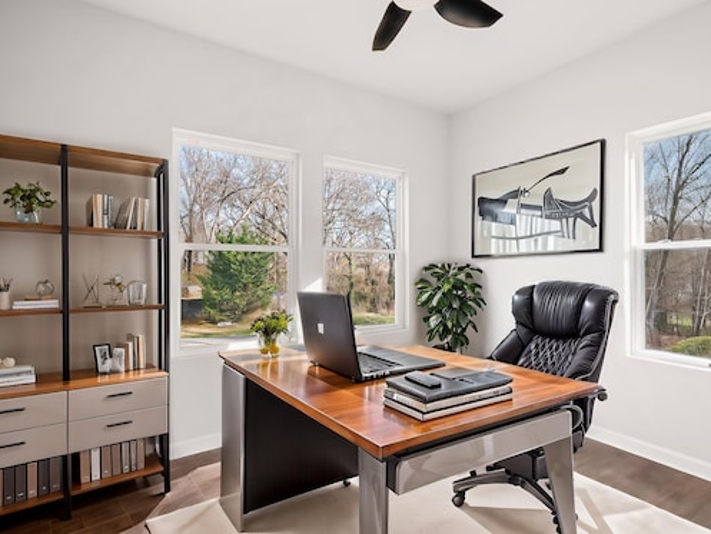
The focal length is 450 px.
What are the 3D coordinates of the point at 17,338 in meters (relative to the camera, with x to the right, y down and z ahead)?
(-1.81, 0.38, 2.50)

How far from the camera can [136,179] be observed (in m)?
2.84

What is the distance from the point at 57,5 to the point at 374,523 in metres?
3.12

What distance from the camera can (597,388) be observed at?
161cm

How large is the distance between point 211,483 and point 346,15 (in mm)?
2854

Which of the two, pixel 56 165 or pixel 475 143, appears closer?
pixel 56 165

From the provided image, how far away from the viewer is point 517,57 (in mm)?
3213

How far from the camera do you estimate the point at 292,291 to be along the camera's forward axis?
3.52 meters

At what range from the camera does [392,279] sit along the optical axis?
13.6ft

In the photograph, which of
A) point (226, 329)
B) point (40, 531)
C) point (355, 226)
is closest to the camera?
point (40, 531)

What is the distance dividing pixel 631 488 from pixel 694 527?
389 mm

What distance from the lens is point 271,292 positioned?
344cm

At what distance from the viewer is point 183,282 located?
310cm

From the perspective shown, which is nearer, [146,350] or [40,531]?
[40,531]

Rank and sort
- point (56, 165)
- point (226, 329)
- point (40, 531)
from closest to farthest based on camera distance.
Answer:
point (40, 531) → point (56, 165) → point (226, 329)

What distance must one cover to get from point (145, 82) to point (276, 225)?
4.11 feet

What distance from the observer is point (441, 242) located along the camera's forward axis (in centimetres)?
433

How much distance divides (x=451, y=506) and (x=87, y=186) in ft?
8.79

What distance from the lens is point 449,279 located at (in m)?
3.89

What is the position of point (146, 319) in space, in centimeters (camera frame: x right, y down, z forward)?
(-130, 33, 287)

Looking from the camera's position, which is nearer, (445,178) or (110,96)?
(110,96)

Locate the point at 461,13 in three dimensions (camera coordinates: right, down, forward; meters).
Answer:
(0.49, -1.16, 2.04)

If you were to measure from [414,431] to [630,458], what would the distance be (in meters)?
2.43
